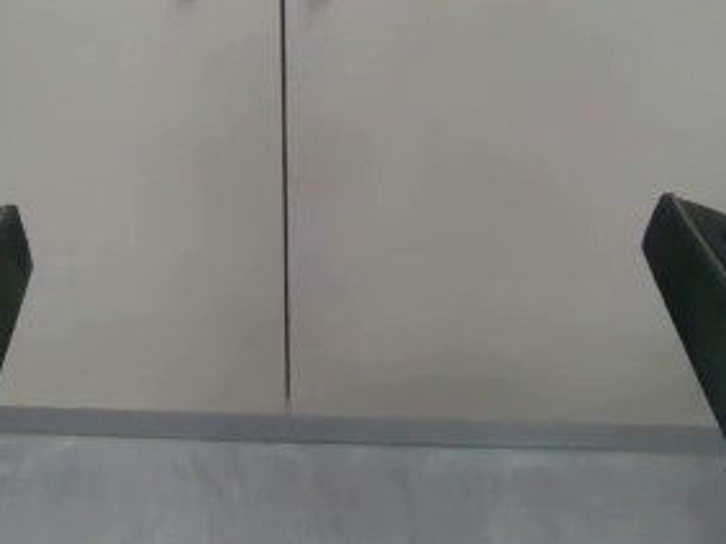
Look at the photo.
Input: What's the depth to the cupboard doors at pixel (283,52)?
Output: 21.5 in
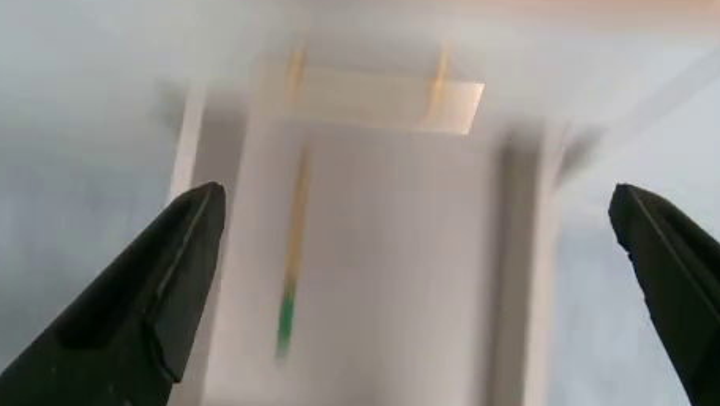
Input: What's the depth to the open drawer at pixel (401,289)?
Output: 24.3 in
